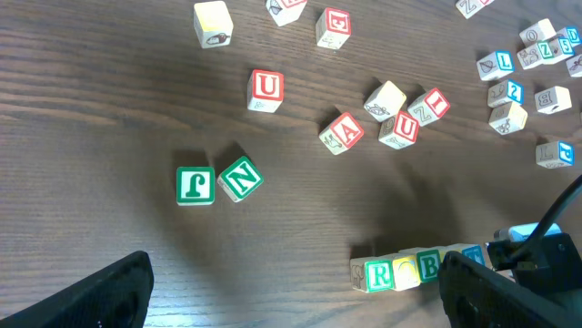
By my estimate, pixel (x=23, y=244) is twenty-three centimetres from the camera.
From where the picture was taken, the table at pixel (x=108, y=108) is about twenty-seven centimetres away.
In camera coordinates, pixel (x=58, y=36) has a depth of twenty-six centimetres.
From where the picture was taken, pixel (x=218, y=172) is about twenty-nine centimetres away.
The distance separating the table at pixel (x=108, y=108) and the yellow cube at pixel (x=406, y=271) is roughly thirty-two centimetres.
Taking depth into account, pixel (x=356, y=159) and pixel (x=436, y=247) are fourteen centimetres apart.
The yellow cube at pixel (x=406, y=271) is at a depth of thirty centimetres.
